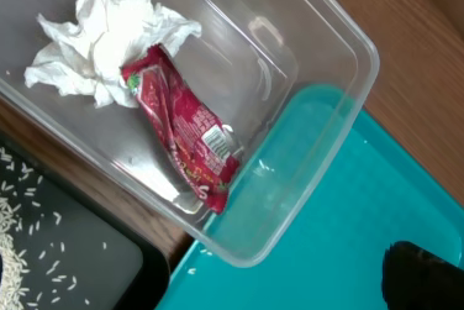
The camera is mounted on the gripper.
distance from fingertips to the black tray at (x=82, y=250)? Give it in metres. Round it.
About 0.24 m.
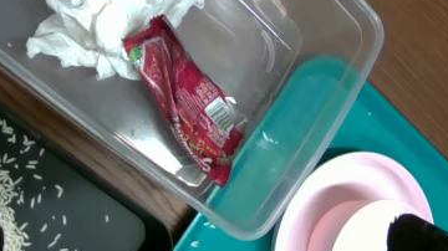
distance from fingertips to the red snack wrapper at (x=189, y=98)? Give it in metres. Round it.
About 0.22 m.
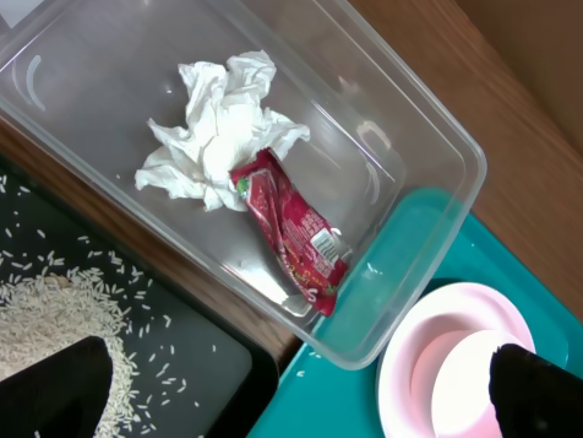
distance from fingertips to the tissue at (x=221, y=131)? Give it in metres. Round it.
About 0.21 m.
